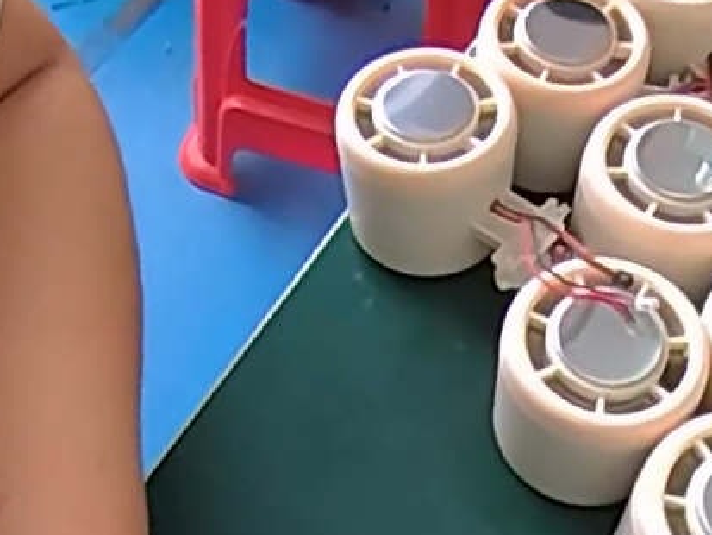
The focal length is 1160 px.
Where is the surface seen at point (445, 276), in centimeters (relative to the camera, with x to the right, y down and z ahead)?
(2.9, 0.3, 38.1)

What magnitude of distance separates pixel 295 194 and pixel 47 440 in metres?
0.947

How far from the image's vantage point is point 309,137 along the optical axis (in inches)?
45.30

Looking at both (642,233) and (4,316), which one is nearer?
(4,316)

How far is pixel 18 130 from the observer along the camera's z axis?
13.11 inches

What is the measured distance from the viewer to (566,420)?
0.309 metres

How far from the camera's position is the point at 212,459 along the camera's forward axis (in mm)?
365

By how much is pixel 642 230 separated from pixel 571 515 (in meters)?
0.087

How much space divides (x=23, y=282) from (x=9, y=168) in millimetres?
38

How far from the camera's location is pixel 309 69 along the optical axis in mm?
1377

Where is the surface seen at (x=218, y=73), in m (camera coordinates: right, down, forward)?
(-0.139, -0.196, 1.168)

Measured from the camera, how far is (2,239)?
314 millimetres

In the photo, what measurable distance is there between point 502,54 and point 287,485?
0.152m

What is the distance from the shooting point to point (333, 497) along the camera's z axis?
35.9cm

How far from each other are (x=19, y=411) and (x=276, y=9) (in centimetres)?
119.5

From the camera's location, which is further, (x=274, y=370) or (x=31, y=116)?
(x=274, y=370)

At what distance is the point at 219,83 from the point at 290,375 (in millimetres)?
836

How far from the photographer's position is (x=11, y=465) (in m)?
0.266

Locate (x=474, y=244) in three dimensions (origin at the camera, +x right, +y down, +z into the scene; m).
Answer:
(0.038, -0.008, 0.372)

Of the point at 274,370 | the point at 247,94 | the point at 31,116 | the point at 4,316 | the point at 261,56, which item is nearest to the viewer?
the point at 4,316

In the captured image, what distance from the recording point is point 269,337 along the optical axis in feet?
1.255

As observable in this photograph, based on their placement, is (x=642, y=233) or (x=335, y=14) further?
(x=335, y=14)

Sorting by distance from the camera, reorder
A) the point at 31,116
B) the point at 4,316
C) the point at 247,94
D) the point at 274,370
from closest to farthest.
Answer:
1. the point at 4,316
2. the point at 31,116
3. the point at 274,370
4. the point at 247,94
